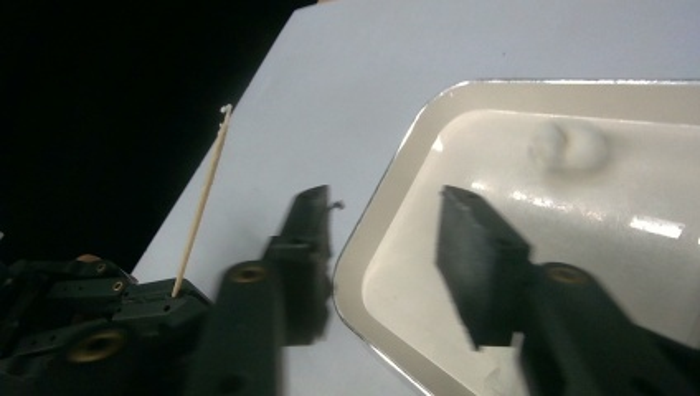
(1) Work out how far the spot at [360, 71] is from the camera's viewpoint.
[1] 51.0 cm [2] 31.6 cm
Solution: 2
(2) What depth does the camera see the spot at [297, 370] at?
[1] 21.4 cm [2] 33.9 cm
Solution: 1
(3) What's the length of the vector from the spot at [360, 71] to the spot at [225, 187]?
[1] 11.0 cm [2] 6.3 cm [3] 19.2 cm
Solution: 3
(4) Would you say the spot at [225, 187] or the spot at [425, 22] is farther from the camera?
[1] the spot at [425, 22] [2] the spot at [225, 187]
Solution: 2
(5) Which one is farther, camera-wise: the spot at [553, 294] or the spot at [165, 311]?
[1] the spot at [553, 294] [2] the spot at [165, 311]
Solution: 2
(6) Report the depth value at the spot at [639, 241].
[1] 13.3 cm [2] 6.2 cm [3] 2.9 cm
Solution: 1
